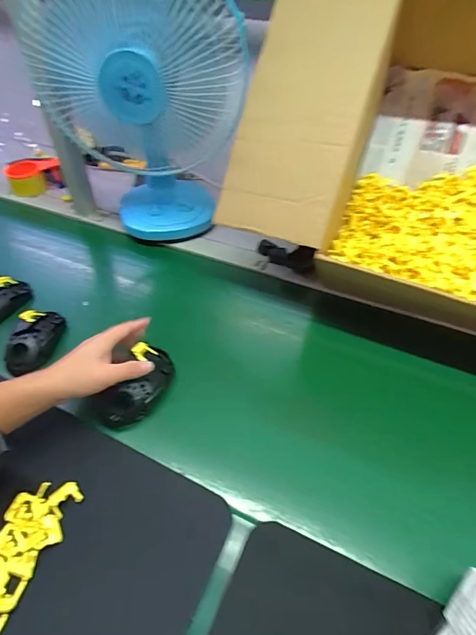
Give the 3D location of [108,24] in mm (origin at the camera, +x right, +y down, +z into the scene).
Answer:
(-201, -456, 576)

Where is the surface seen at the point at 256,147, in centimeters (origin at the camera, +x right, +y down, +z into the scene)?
(2.7, -25.6, 56.6)

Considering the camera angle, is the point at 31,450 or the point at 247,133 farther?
the point at 247,133

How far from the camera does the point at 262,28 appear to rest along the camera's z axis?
2.156 ft

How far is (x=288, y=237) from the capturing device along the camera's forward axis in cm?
52.7

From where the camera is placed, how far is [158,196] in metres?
0.772

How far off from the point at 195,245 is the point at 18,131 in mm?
669

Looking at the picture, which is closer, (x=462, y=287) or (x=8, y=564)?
(x=8, y=564)

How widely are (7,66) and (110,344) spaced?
2.784ft

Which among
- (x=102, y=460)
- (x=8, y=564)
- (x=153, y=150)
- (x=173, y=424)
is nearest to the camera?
(x=8, y=564)

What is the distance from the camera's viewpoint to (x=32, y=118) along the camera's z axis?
0.949 meters

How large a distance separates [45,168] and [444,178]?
2.690ft

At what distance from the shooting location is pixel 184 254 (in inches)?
29.22

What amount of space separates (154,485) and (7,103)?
1065mm

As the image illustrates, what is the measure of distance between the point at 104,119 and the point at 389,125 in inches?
19.19

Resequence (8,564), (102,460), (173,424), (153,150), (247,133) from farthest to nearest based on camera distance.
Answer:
1. (153,150)
2. (247,133)
3. (173,424)
4. (102,460)
5. (8,564)

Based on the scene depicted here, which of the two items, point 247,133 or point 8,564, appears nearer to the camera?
point 8,564

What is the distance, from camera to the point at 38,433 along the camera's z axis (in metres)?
0.463

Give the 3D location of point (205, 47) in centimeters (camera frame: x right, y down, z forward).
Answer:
(-4.7, -38.5, 53.4)

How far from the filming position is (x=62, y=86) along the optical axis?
0.558 meters

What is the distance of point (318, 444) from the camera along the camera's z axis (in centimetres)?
49.7

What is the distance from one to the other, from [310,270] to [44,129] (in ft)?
2.617

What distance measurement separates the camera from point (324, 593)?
0.376 meters
